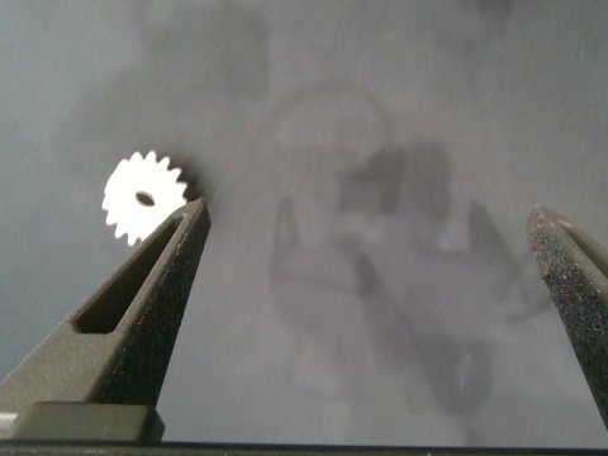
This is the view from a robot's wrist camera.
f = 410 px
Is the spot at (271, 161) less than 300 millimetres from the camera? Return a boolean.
true
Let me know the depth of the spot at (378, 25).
That's 21.5 centimetres.
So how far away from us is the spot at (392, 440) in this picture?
It's roughly 24.3 centimetres from the lens.
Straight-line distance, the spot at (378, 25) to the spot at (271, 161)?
9.2 centimetres
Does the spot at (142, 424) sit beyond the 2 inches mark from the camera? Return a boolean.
true
